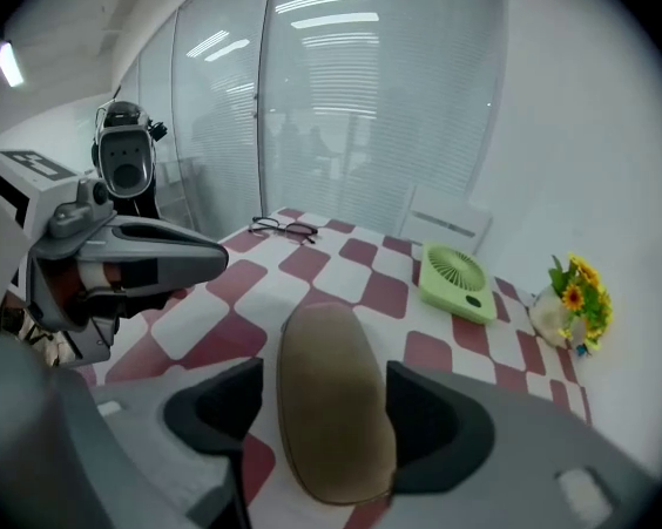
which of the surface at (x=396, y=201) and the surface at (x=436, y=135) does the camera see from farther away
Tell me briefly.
That would be the surface at (x=396, y=201).
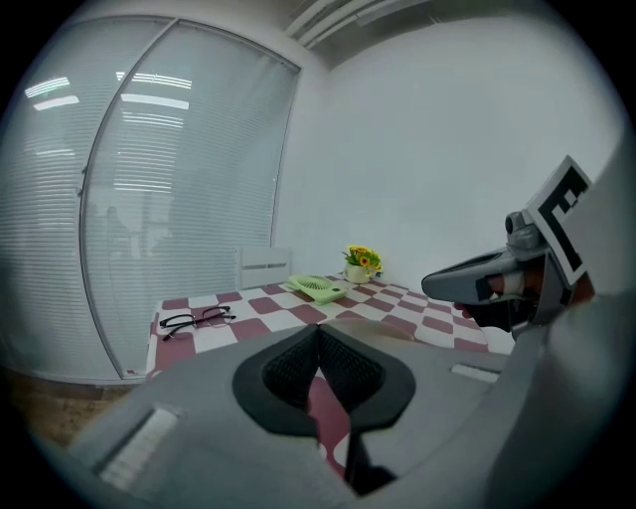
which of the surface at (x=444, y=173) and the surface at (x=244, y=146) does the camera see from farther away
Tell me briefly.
That would be the surface at (x=244, y=146).
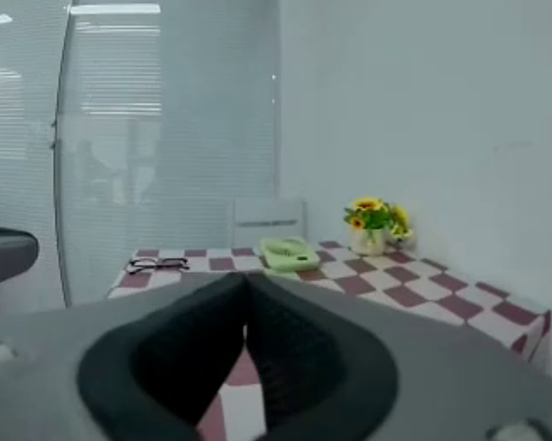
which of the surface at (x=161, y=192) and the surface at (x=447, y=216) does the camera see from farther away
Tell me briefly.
That would be the surface at (x=161, y=192).
